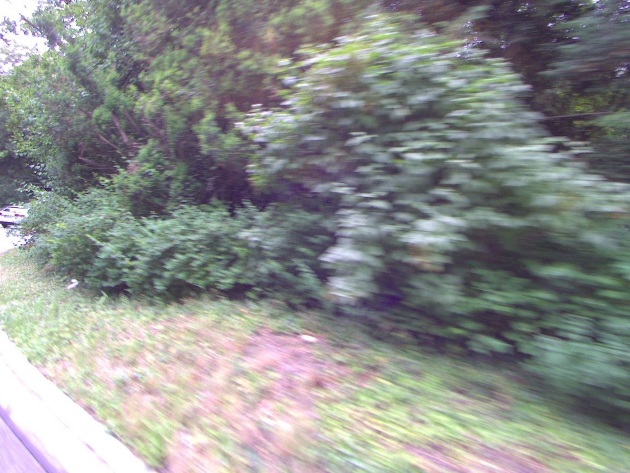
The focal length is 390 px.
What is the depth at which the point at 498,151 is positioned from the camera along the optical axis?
2.37 meters

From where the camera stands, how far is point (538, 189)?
7.74ft

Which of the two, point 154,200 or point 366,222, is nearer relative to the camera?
point 366,222

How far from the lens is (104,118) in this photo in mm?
5615

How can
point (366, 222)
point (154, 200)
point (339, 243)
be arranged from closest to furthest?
point (366, 222)
point (339, 243)
point (154, 200)

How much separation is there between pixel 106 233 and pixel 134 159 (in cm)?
105

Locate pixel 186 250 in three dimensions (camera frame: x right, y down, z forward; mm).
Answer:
(-1399, 145, 4334)

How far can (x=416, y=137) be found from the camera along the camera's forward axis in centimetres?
269

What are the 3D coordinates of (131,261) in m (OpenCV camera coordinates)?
(-2.47, 0.33, 5.37)

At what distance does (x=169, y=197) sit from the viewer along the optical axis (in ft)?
18.1

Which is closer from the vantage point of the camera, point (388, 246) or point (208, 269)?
point (388, 246)

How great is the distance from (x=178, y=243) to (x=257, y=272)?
100 centimetres

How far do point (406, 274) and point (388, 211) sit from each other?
45 cm

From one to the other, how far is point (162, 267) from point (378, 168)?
275cm

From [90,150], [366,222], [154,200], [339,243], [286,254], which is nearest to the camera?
[366,222]

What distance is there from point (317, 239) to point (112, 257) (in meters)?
2.75

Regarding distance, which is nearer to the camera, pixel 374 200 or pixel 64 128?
pixel 374 200

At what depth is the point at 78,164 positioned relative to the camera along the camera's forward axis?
6772 mm

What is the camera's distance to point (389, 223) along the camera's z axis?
9.07ft

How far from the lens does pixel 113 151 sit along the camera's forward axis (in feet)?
20.0

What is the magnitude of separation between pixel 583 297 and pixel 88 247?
5779 mm

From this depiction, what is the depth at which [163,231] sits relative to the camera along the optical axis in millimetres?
4436

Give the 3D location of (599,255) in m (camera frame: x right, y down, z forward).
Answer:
(1.84, 0.12, 2.42)
